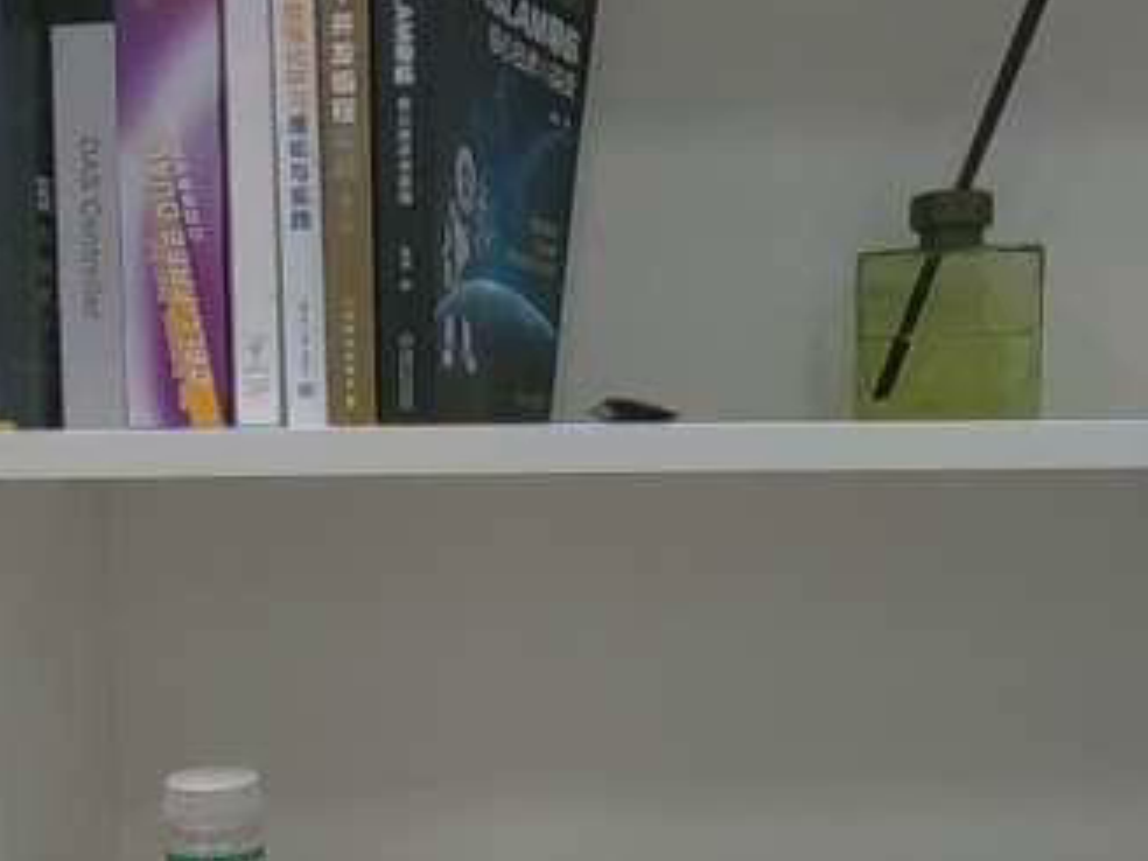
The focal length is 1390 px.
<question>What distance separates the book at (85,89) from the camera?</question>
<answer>about 56.9 centimetres</answer>
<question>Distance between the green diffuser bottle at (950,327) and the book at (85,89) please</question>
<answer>about 42.1 centimetres</answer>
